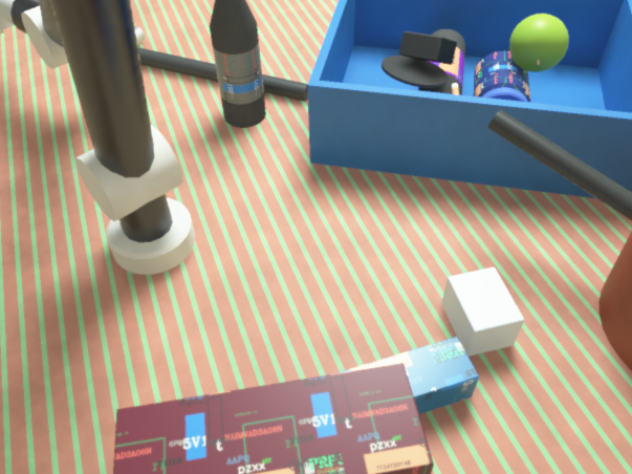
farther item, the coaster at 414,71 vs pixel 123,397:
The coaster at 414,71.
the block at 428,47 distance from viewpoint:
0.75 meters.
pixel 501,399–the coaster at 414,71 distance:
0.43 meters.
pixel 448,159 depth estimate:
0.73 meters.
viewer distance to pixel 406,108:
0.69 meters.
